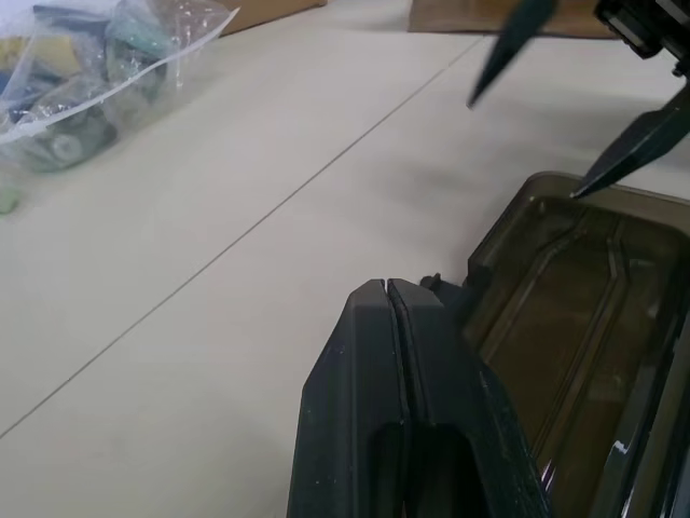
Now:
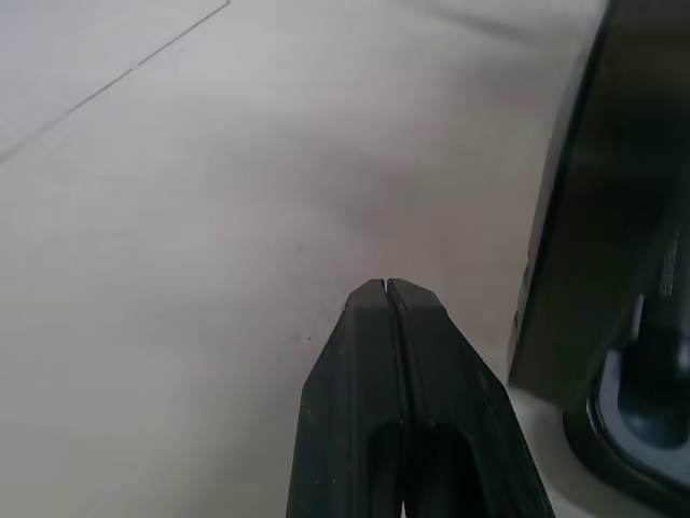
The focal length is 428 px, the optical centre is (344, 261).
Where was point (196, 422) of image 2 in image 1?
out of view
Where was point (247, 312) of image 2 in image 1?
out of view
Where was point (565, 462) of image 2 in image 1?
out of view
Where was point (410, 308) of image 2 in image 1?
on the gripper
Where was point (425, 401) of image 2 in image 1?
on the gripper
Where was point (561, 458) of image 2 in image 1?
out of view
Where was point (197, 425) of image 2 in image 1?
out of view
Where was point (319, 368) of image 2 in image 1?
on the gripper
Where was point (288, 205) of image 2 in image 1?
hidden
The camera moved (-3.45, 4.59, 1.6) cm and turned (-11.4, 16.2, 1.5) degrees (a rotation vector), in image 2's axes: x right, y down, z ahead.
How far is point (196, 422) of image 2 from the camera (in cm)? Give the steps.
Same point in image 1: out of view, so can't triangulate
Estimated depth: about 10.4 cm
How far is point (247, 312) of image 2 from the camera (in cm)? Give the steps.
Same point in image 1: out of view, so can't triangulate
Estimated depth: about 12.3 cm
